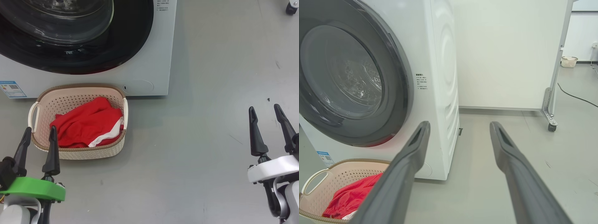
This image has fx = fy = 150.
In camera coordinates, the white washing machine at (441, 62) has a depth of 51.3 centimetres.
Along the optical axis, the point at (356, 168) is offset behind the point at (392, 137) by 8.9 centimetres.
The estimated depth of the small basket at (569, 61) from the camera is 216.5 centimetres.
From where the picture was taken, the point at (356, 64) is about 46.7 centimetres away.
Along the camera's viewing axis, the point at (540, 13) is 74.9 centimetres out.
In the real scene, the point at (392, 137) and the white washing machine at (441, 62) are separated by 28.9 centimetres, point to point.
